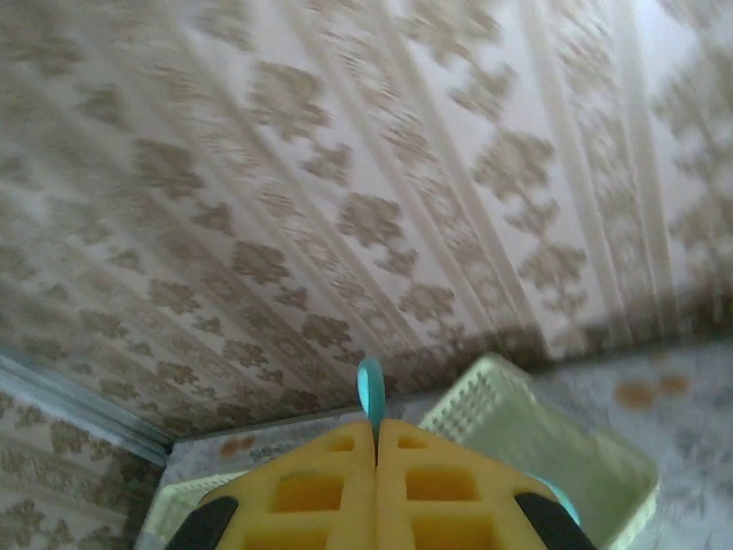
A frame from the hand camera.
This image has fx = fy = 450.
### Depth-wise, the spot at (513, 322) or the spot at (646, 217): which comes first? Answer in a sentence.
Depth-wise, of the spot at (513, 322) and the spot at (646, 217), the nearer is the spot at (646, 217).

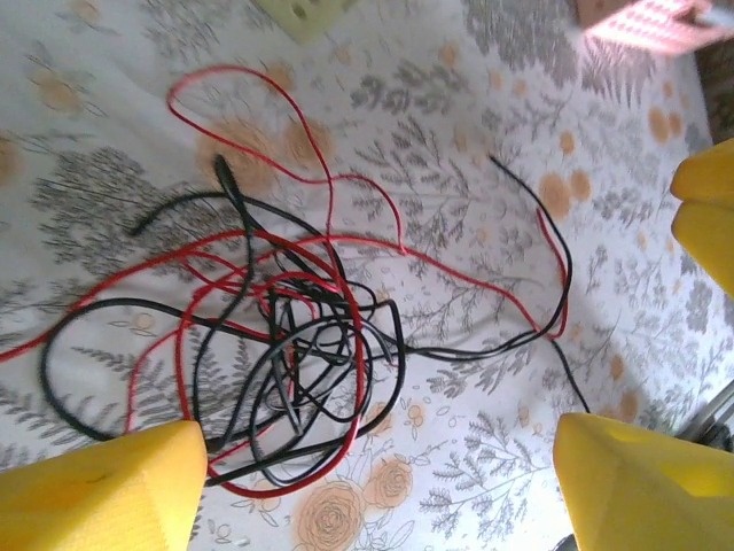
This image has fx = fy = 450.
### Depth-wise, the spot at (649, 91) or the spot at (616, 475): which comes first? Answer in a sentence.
Depth-wise, of the spot at (649, 91) and the spot at (616, 475), the nearer is the spot at (616, 475).

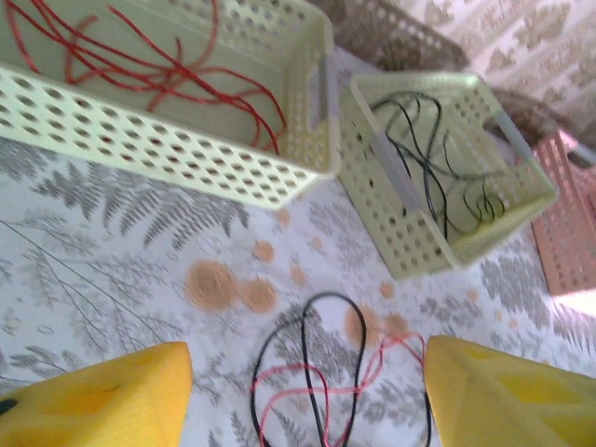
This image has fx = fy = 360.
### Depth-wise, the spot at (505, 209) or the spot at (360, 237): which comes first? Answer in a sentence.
Depth-wise, of the spot at (505, 209) and the spot at (360, 237), the nearer is the spot at (360, 237).

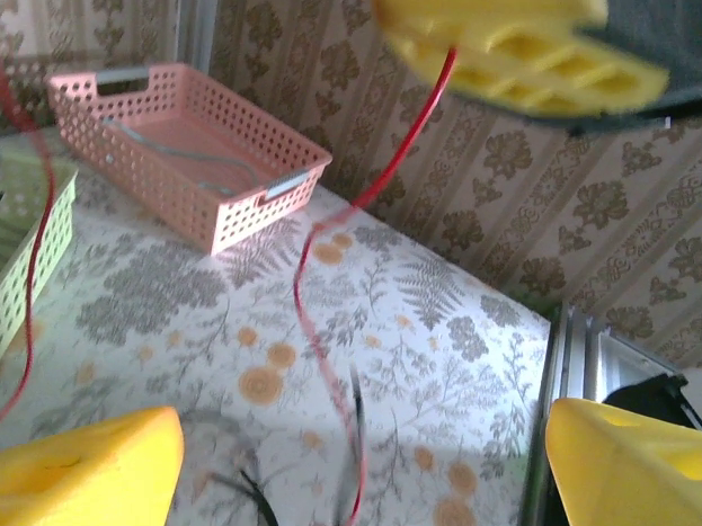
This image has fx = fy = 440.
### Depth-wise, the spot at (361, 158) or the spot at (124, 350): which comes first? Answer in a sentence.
Depth-wise, of the spot at (361, 158) and the spot at (124, 350), the nearer is the spot at (124, 350).

